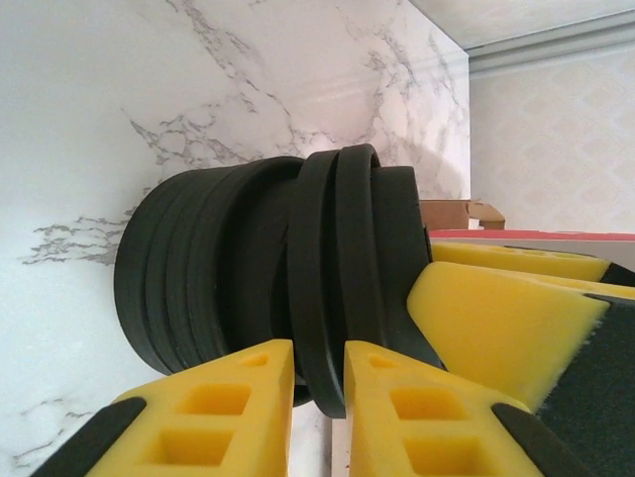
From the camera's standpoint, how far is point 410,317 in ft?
0.329

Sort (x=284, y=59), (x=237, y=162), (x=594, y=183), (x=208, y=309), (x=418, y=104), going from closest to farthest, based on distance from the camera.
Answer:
(x=208, y=309) < (x=237, y=162) < (x=284, y=59) < (x=418, y=104) < (x=594, y=183)

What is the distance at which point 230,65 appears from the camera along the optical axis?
179 mm

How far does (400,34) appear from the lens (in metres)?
0.340

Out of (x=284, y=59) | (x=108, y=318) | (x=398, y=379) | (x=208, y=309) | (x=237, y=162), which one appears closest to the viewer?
(x=398, y=379)

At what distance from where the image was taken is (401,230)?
0.105 m

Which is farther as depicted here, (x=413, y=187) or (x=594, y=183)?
(x=594, y=183)

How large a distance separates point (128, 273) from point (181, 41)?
94mm

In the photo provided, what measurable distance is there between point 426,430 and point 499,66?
64.7cm

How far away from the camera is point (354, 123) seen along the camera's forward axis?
27.7cm

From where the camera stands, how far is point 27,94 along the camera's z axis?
0.372ft

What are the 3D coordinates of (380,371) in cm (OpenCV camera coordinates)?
(1.2, 2.5, 7.4)

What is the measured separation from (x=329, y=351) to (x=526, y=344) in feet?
0.149

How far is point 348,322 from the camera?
9.9 centimetres

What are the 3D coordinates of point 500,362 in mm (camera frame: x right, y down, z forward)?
(36, 25, 78)

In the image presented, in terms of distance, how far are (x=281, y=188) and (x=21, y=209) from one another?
76 millimetres

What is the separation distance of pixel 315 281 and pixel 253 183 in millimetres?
41

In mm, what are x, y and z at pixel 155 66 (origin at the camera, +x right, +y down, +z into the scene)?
(-61, -65, 147)

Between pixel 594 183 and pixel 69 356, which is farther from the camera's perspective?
pixel 594 183

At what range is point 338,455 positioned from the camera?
0.244 m

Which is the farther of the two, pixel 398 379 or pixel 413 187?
pixel 413 187

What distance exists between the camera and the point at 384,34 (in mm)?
314

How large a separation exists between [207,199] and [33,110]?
2.22 inches
